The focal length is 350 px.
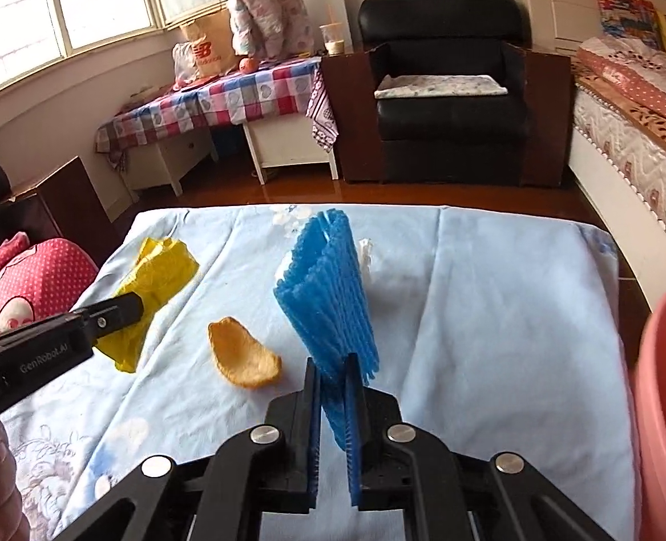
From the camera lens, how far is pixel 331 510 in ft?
0.50

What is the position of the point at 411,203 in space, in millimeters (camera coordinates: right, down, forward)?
(293, -250, 1277)

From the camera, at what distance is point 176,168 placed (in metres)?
1.73

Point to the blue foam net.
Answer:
(326, 294)

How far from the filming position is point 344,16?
1487 millimetres

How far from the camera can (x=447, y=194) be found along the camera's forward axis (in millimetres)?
1277

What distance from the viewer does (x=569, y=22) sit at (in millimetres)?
1098

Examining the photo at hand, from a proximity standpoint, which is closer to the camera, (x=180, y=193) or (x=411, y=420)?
(x=411, y=420)

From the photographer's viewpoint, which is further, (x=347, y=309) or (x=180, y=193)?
(x=180, y=193)

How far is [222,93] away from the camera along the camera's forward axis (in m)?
1.31

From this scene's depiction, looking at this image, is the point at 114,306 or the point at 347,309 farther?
the point at 114,306

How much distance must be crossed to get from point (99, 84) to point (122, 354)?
2052 mm

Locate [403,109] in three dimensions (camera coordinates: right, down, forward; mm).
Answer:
(250, -573, 1148)

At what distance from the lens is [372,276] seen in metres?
0.28

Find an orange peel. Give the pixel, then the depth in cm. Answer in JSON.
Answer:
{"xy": [243, 354], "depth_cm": 23.6}

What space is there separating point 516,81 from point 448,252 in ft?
4.06

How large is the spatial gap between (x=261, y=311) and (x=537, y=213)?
116.8cm

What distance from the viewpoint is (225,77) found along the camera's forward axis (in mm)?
1375

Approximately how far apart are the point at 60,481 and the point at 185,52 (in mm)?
1946
